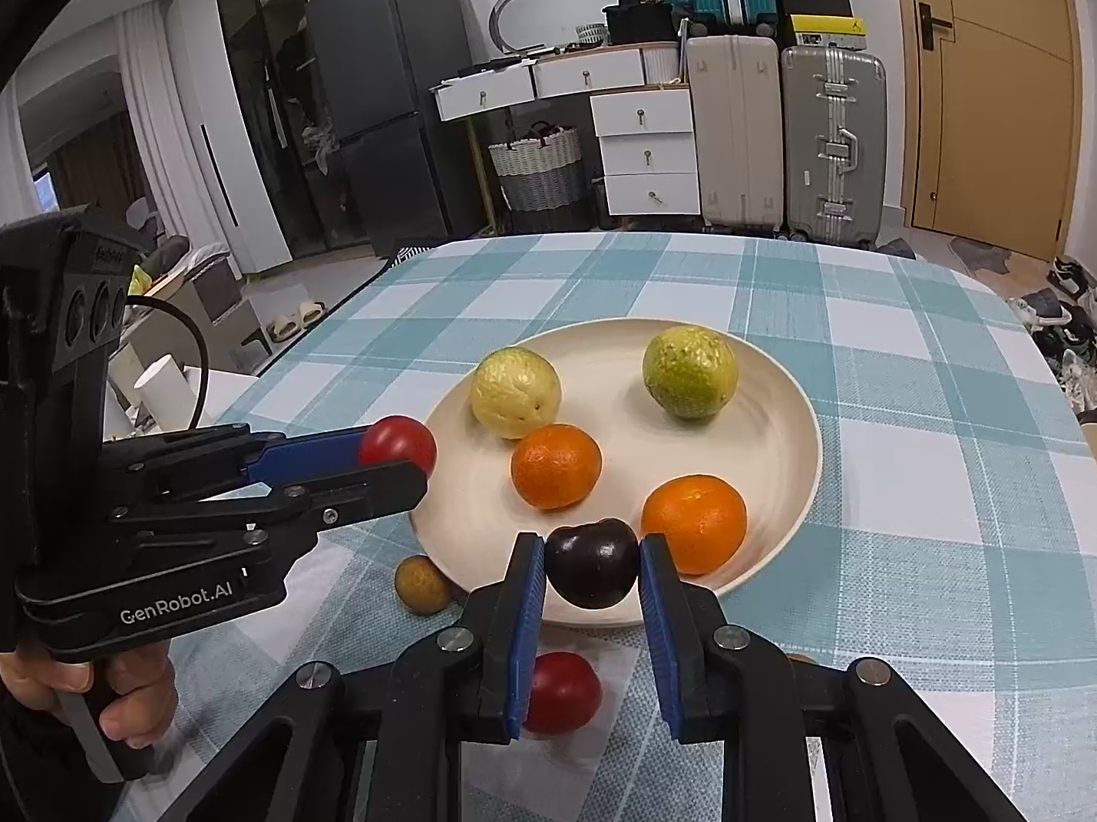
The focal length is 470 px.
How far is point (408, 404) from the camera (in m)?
0.31
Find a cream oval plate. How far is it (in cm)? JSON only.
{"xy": [765, 446], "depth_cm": 22.6}
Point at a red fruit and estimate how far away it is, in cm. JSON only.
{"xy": [565, 698], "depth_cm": 13.3}
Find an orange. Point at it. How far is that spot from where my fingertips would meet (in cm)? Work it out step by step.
Where the fingertips would meet: at (593, 564), depth ≈ 12.9 cm
Orange: at (697, 512), depth ≈ 16.9 cm
Ahead = object depth - fingertip depth = 16.9 - 12.9 = 4.0 cm
Right of the fingertips ≈ 3.9 cm
Down from the fingertips ≈ -0.8 cm
Straight-line distance = √(ahead² + right² + down²) = √(4.0² + 3.9² + (-0.8)²) = 5.6 cm
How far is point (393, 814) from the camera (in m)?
0.04
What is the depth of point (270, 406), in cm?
34.5
